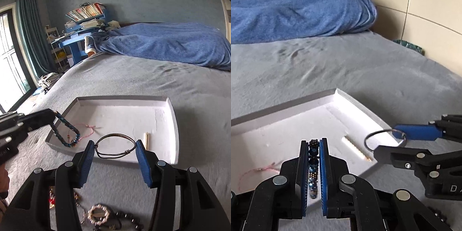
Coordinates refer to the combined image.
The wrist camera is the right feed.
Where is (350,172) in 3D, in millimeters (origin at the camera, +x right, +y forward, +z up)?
(9, 264, -87)

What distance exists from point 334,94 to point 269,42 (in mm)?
609

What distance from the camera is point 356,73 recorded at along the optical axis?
0.555 meters

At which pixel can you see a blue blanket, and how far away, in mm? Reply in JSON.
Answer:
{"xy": [263, 10], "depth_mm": 722}

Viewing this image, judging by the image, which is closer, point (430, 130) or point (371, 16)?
point (430, 130)

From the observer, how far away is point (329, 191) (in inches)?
2.92

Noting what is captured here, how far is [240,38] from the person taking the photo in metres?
0.696

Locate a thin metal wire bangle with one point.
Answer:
(382, 141)

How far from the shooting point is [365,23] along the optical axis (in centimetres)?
96.3

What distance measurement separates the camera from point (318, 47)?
2.344 feet

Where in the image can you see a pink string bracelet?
(254, 171)

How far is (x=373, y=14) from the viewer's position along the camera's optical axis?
975mm

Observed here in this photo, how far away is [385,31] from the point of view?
5.291 feet

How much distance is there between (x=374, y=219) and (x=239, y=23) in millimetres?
958

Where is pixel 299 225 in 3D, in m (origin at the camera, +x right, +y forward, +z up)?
(-0.051, 0.184, -0.139)

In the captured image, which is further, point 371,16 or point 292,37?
point 371,16

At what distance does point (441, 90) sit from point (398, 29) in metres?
1.193

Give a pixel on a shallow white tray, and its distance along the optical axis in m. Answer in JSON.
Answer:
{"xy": [358, 111], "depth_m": 0.356}

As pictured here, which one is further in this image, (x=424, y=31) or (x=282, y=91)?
(x=424, y=31)

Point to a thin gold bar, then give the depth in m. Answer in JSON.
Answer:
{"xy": [356, 148], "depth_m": 0.298}

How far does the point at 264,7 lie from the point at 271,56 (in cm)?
42.1

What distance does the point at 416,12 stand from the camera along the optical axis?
1263mm

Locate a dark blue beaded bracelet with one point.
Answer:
(313,165)
